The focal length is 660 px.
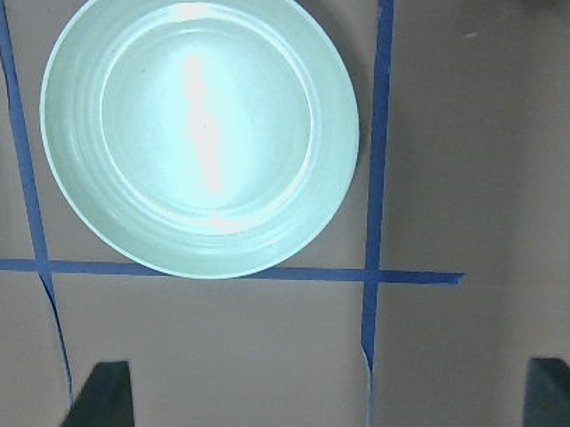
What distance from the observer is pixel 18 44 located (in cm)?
41.2

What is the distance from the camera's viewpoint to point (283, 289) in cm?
46.5

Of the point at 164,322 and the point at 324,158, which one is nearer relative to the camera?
the point at 324,158

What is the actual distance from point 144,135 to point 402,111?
0.164m

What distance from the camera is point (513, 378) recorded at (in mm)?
480

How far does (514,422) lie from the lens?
1.625ft

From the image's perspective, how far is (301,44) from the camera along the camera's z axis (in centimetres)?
38.2

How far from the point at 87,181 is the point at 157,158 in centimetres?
4.8

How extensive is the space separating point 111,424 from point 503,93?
34.0 centimetres

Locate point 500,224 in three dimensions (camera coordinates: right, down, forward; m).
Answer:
(0.142, 0.007, 0.433)

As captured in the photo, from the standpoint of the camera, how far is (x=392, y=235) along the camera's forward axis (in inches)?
17.42

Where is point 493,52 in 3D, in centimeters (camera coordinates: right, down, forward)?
(12.4, -9.6, 39.1)

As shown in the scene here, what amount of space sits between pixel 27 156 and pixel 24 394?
0.205 metres

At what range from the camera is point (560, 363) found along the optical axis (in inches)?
5.48

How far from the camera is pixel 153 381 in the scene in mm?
508

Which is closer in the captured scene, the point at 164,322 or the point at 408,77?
the point at 408,77

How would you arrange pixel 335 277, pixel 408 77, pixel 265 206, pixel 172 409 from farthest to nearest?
pixel 172 409 → pixel 335 277 → pixel 265 206 → pixel 408 77

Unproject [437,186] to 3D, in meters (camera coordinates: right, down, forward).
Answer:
(0.099, -0.017, 0.426)

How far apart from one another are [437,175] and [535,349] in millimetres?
152

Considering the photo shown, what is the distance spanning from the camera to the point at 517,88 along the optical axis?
1.307 ft

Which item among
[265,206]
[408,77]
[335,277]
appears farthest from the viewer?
[335,277]

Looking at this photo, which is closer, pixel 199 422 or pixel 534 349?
pixel 534 349

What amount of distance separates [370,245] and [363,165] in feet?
0.189
